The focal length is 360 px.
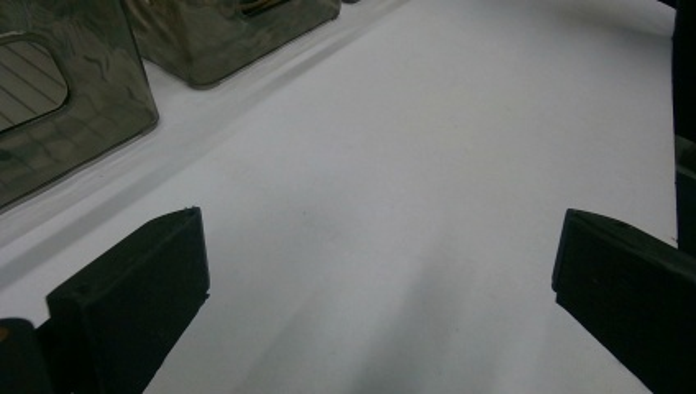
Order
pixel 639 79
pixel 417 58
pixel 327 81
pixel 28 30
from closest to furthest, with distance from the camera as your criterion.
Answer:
pixel 28 30, pixel 327 81, pixel 417 58, pixel 639 79

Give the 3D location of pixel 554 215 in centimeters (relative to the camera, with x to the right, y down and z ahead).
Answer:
(10.8, 1.0, 18.6)

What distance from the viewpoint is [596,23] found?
0.36 m

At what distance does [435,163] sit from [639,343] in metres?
0.14

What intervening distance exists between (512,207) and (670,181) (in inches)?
4.58

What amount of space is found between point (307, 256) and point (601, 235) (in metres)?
0.11

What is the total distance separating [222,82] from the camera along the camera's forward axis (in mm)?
216

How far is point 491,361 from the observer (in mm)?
134

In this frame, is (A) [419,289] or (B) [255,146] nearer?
(A) [419,289]

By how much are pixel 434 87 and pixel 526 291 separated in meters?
0.15

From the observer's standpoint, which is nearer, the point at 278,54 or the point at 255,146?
the point at 255,146

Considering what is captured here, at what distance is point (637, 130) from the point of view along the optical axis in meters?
0.25

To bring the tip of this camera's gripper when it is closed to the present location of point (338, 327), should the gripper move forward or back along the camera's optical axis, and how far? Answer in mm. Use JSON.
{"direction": "forward", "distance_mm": 20}

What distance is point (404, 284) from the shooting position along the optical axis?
149 mm

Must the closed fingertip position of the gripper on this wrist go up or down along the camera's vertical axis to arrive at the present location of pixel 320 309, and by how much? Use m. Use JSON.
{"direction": "down", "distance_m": 0.036}

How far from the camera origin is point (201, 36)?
18.8 cm

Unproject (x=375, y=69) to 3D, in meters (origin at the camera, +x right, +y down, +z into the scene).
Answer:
(0.019, -0.089, 0.249)

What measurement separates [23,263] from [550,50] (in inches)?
14.83

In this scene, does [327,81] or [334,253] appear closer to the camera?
[334,253]

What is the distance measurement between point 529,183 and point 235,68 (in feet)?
0.61

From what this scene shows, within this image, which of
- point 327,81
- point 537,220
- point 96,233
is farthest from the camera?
point 327,81

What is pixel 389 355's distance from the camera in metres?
0.13

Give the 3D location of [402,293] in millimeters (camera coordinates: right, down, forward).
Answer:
(23, 39, 147)

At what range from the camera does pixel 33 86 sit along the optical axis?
12.9 cm

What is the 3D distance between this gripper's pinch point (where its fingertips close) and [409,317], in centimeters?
5.0

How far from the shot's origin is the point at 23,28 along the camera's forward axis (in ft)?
0.39

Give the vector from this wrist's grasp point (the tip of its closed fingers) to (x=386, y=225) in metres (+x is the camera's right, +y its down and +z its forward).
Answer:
(0.008, 0.006, 0.053)
